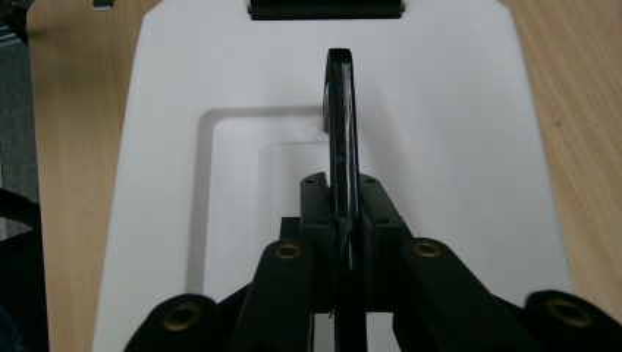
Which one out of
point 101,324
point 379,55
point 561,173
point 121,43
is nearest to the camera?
point 101,324

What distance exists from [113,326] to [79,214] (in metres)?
0.246

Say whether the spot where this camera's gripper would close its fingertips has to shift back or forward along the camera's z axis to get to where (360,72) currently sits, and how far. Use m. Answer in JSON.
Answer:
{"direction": "forward", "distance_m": 0.034}

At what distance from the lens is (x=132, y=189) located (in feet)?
0.398

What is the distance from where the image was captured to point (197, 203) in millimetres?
122

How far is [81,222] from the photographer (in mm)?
290

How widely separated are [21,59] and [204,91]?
1.471 metres

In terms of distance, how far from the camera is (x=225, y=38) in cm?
15.5

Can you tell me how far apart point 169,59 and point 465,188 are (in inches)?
5.65

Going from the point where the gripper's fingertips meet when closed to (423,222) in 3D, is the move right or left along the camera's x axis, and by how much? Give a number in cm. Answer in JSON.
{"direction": "right", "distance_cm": 3.3}

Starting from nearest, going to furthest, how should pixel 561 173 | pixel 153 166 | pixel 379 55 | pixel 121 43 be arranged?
1. pixel 153 166
2. pixel 379 55
3. pixel 561 173
4. pixel 121 43

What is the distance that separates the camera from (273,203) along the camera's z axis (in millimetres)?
124

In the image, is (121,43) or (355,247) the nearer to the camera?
(355,247)

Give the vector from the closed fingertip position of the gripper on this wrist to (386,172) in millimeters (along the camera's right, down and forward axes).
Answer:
(22, -8, 16)

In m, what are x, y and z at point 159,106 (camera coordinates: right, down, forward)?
(-0.066, -0.030, 0.139)

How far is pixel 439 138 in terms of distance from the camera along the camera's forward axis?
0.437ft

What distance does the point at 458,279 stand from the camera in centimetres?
6.0

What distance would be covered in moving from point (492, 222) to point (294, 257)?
3.37 inches

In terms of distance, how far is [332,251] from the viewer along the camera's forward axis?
0.074 meters

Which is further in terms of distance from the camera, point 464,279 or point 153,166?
point 153,166

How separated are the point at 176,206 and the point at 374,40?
0.116 meters

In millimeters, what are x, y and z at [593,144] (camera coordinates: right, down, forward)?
(247, -27, 277)

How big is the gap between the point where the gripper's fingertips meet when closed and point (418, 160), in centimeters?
4.1

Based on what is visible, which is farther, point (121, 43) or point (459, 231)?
point (121, 43)

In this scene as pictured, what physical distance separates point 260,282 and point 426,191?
0.085 m

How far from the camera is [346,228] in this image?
0.080 meters

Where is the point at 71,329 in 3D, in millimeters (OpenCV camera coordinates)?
(-202, 130, 267)
